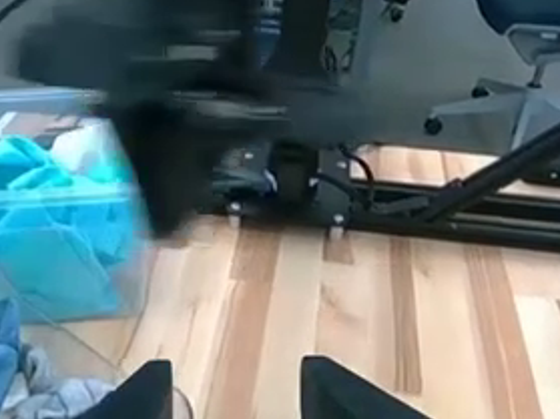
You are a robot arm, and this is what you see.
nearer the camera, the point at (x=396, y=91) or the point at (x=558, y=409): The point at (x=558, y=409)
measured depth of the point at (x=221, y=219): 28.0 inches
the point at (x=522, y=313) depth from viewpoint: 24.6 inches
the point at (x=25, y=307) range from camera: 21.4 inches
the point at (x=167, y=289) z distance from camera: 24.1 inches
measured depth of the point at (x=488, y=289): 25.5 inches
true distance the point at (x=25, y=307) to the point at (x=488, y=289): 17.1 inches
